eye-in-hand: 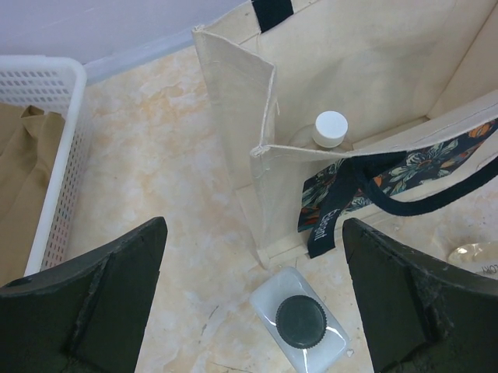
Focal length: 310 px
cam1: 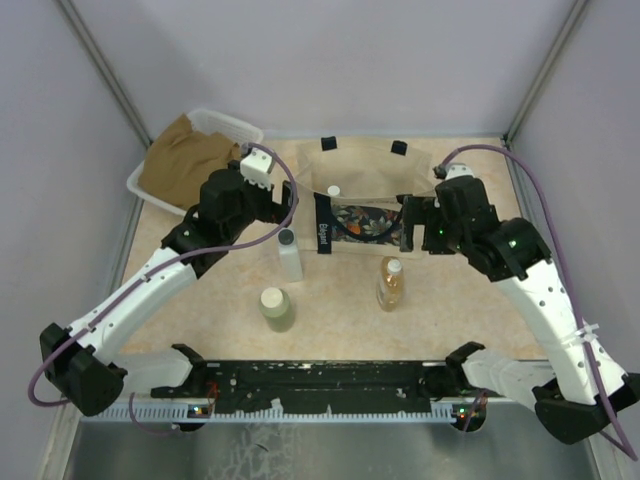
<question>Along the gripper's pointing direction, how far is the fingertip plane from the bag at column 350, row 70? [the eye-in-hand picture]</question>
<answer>around 27 cm</answer>
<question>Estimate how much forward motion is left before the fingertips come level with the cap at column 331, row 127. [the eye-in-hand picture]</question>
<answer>around 14 cm</answer>
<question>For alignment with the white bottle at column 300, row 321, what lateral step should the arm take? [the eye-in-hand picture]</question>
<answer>3 cm right</answer>
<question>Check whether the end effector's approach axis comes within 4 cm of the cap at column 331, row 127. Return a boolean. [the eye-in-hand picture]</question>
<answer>false</answer>
